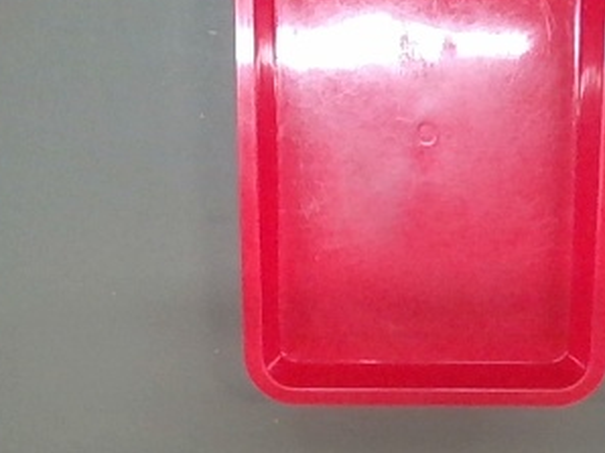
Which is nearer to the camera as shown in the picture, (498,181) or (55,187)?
(498,181)

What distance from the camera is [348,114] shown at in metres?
0.571

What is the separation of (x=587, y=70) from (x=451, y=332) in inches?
8.36

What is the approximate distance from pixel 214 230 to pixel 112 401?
158 mm

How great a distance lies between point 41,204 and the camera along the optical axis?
606mm

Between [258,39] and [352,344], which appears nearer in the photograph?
[258,39]

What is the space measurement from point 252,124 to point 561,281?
251mm

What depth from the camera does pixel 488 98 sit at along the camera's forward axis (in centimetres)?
55.9

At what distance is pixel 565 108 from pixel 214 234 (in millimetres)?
272

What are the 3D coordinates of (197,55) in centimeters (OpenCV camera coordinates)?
(-7.4, -12.2, 58.0)

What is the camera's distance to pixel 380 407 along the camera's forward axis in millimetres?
596

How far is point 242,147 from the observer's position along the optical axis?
55.2cm

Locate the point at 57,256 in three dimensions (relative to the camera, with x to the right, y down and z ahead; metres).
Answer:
(-0.184, 0.024, 0.609)

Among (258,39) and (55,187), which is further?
(55,187)

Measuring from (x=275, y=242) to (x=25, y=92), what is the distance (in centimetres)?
21.3

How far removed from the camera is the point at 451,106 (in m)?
0.562

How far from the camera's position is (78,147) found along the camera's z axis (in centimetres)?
59.7

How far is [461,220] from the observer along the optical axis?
22.48 inches

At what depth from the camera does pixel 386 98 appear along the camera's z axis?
567 millimetres

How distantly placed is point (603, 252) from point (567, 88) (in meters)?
0.120

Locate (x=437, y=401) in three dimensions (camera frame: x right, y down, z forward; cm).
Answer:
(9.8, 12.7, 56.1)
